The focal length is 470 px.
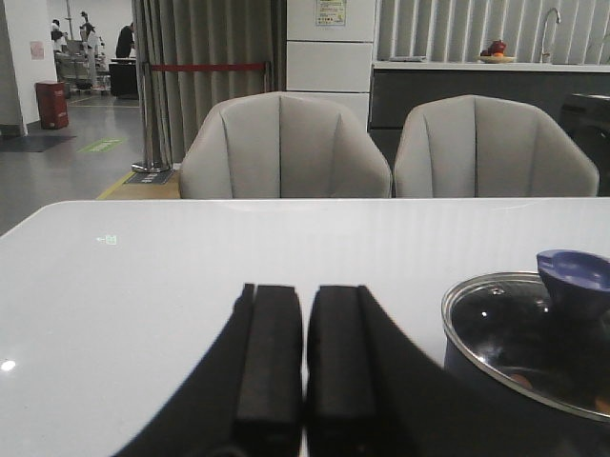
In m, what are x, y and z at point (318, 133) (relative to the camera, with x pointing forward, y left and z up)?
(1.145, -0.032, 0.181)

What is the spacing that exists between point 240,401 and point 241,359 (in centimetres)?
1.0

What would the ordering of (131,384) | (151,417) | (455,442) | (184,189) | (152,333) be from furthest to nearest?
(184,189), (152,333), (131,384), (151,417), (455,442)

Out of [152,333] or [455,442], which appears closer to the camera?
[455,442]

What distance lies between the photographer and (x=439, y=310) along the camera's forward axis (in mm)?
514

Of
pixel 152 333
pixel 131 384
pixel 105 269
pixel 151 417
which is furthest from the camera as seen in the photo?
pixel 105 269

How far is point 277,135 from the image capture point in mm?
1164

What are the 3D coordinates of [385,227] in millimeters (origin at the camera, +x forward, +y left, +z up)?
(753, -129, -32)

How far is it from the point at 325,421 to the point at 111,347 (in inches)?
16.50

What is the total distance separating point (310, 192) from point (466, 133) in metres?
0.431

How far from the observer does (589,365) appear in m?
0.273

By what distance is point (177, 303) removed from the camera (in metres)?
0.519

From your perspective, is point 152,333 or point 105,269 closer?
point 152,333

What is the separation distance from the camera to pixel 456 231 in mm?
740

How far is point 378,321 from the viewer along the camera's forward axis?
0.096 meters

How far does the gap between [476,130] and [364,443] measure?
1233 millimetres

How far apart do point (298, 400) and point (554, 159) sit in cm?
122.0

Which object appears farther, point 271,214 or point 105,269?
point 271,214

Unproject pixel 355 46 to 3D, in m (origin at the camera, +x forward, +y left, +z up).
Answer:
(3.118, -0.327, 1.072)

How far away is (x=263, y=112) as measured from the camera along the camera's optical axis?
114.7 cm

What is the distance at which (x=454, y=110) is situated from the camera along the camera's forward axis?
47.26 inches

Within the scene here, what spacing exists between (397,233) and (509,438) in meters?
0.673

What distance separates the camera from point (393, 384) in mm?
76
